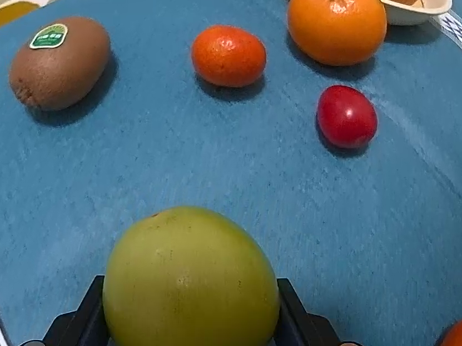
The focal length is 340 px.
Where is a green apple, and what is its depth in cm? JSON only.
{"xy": [190, 294], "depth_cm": 8.4}
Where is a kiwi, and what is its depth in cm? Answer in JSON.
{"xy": [59, 62], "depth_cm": 14.5}
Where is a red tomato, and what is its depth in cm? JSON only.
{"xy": [346, 115], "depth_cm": 14.6}
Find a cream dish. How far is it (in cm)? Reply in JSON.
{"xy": [415, 10], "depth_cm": 17.6}
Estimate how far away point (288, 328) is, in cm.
9.1
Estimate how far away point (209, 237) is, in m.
0.09
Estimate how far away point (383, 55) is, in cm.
19.9
